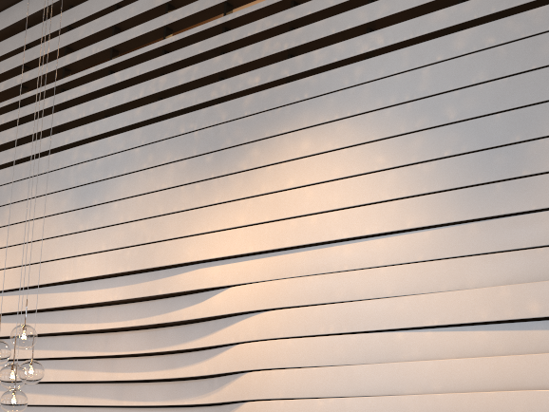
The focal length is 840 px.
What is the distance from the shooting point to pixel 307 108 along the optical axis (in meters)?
5.17

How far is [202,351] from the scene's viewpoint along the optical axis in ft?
18.1

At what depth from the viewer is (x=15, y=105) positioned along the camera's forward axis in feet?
24.5

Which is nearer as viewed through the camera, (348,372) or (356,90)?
(348,372)

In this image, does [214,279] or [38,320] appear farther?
[38,320]

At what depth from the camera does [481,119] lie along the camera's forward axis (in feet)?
14.3

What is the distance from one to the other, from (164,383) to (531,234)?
3.01 metres

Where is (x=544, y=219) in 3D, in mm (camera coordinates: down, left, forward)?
(62, -1293, 3999)

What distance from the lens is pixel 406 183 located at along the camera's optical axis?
4.56 metres

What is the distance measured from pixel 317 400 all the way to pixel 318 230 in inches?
39.6

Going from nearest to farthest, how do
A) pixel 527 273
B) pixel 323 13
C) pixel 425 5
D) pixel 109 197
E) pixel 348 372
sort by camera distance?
pixel 527 273 < pixel 348 372 < pixel 425 5 < pixel 323 13 < pixel 109 197

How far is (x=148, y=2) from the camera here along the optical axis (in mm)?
6562

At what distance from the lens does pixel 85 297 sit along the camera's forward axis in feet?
20.3

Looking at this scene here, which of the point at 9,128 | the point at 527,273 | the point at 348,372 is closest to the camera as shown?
the point at 527,273

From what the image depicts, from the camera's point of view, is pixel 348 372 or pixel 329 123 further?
pixel 329 123

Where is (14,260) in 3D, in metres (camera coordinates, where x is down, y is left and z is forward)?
(0.44, 2.06, 6.79)

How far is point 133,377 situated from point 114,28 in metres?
2.68

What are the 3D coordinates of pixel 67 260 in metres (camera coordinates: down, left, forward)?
(0.41, 1.53, 6.34)

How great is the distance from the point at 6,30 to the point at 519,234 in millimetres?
5370

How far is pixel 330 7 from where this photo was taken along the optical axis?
17.3 feet

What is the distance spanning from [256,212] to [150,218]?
97cm

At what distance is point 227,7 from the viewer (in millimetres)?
6009

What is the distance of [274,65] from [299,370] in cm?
196
